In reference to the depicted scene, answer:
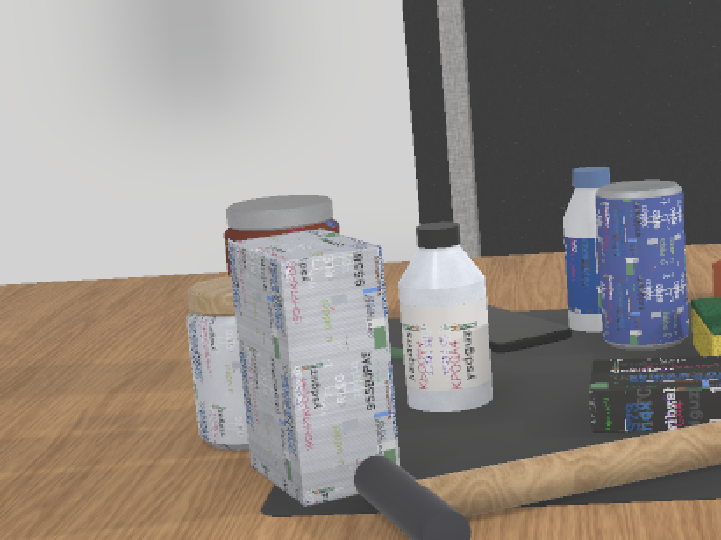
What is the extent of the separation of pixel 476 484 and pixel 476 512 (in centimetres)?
1.6

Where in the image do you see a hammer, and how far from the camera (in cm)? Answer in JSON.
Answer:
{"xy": [606, 465], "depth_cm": 86.1}

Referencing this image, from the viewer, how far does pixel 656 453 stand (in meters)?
0.870

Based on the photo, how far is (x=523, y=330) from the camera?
1.234 m

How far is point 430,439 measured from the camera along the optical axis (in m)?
0.997

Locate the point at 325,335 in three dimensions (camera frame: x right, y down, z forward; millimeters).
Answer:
(-20, 37, 880)

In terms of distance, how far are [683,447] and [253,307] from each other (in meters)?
0.263

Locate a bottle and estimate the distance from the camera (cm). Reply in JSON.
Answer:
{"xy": [444, 325], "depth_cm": 104.4}

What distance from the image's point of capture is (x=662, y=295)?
3.809 ft

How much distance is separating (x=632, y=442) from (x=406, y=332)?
0.233m

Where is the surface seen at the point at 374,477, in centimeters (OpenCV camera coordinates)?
(0.8, 11.5, 86.0)

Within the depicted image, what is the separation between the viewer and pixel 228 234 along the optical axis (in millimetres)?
1170

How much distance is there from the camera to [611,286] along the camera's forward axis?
117.4cm

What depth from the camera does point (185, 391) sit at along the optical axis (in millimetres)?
1172

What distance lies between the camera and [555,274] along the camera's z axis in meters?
1.487
